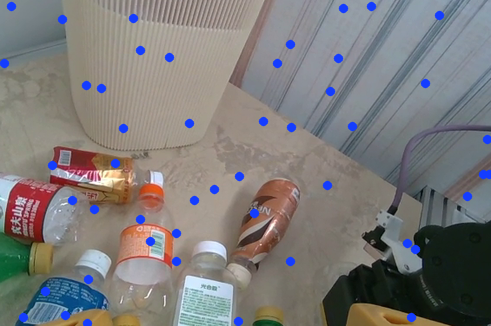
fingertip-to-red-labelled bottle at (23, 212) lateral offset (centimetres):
left: 19.2
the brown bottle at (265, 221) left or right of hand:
right
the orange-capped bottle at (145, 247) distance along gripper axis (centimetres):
21.1
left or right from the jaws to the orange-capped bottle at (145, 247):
left
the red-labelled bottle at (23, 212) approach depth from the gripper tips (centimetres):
20.9
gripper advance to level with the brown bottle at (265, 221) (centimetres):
29.6
